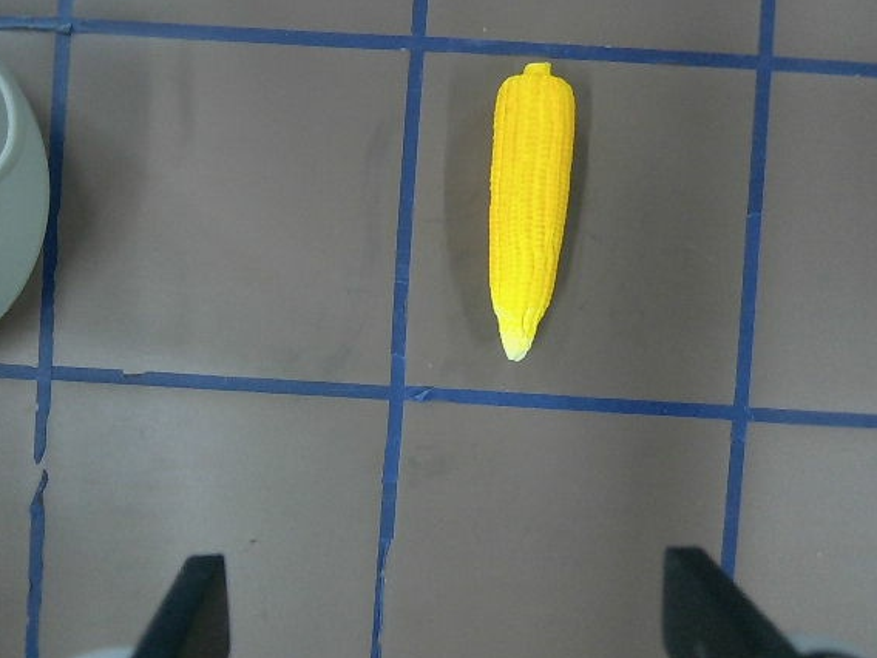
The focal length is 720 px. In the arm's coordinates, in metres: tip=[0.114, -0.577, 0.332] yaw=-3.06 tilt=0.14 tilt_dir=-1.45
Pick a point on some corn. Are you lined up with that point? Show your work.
Corn: pixel (536, 107)
Spot straight below the gripper: (413, 409)
Gap right in the image ≈ 0.080 m
Gap up in the image ≈ 0.191 m
Image right, in the arm's axes = (cos(yaw), sin(yaw)) = (cos(-3.06), sin(-3.06)) = (-0.997, -0.082)
Image up, in the arm's axes = (-sin(yaw), cos(yaw)) = (0.082, -0.997)
Move = gap right × image right + gap up × image up = 0.080 × (-0.997, -0.082) + 0.191 × (0.082, -0.997) = (-0.064, -0.197) m
Goal = tip + move = (0.114, -0.577) + (-0.064, -0.197) = (0.050, -0.774) m
Distance to move = √((-0.064)² + (-0.197)²) = 0.207 m
Lined up (within 0.02 m)? 0.207 ≥ 0.02, so no
